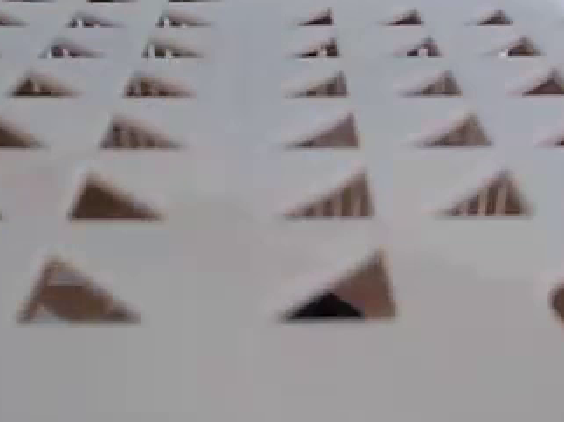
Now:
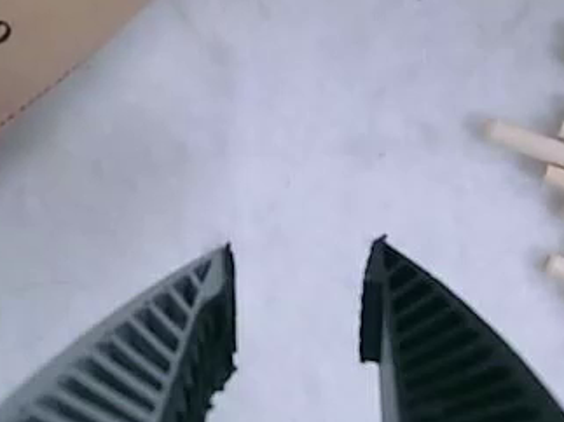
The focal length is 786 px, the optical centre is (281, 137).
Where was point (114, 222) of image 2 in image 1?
out of view
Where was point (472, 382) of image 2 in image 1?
on the gripper
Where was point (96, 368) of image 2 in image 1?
on the gripper
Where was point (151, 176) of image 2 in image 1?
out of view
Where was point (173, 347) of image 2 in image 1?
on the gripper
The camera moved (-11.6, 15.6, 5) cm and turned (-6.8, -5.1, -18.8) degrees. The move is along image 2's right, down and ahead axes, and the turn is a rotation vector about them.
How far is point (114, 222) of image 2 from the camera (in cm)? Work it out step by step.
In image 1: out of view, so can't triangulate
Depth: about 19.3 cm
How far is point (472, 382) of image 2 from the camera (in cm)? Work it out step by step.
In image 1: it moves with the camera, so can't triangulate
Depth: about 9.6 cm
